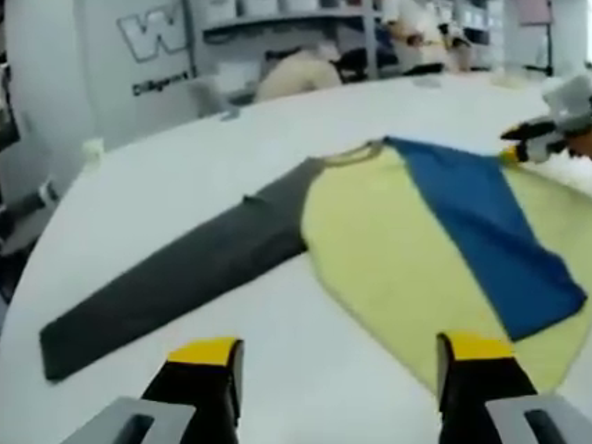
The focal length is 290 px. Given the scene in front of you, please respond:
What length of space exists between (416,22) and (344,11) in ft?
2.872

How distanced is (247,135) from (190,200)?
0.316m

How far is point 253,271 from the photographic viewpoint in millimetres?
276

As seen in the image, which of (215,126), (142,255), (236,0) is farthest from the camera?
(236,0)

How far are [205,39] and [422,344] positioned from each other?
2787 mm

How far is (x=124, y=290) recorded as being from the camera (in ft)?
0.901

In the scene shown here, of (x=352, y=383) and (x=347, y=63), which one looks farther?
(x=347, y=63)

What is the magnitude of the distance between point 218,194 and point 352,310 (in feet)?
0.936

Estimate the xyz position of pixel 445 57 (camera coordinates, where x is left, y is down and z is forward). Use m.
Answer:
(-0.935, -1.054, 1.498)

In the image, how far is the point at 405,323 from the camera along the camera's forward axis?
0.197 m

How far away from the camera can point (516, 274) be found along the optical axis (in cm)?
20.2

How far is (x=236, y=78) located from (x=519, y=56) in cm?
436.0

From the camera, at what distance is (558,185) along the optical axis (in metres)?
0.299

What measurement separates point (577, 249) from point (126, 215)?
2.006ft

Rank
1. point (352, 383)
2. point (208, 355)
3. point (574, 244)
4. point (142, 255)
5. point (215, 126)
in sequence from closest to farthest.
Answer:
point (208, 355) < point (352, 383) < point (574, 244) < point (142, 255) < point (215, 126)

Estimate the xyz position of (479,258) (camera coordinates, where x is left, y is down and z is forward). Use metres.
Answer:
(-0.165, 0.036, 0.231)

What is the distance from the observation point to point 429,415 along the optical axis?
136 mm

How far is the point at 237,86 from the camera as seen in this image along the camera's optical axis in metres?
2.096

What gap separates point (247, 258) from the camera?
0.957 feet

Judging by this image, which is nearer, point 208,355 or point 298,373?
point 208,355

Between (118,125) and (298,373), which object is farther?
(118,125)

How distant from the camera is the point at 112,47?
72.26 inches

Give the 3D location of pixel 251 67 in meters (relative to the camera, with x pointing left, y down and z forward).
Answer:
(0.404, -1.288, 2.231)
